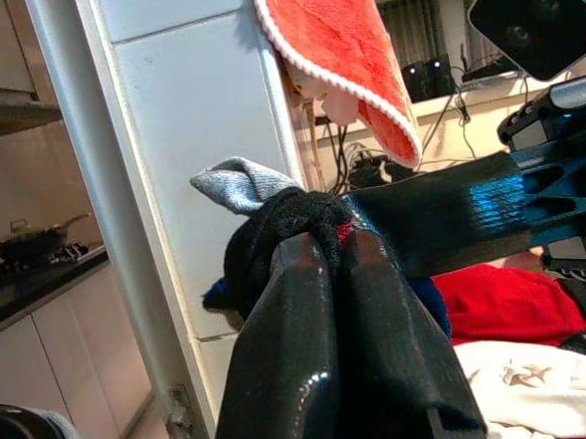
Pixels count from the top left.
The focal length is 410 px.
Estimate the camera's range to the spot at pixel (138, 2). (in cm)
32.1cm

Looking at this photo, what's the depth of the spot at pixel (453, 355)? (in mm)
62mm

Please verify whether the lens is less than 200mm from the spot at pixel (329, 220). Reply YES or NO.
YES

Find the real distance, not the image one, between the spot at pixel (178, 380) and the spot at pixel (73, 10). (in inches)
13.1in

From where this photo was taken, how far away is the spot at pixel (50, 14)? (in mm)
312mm

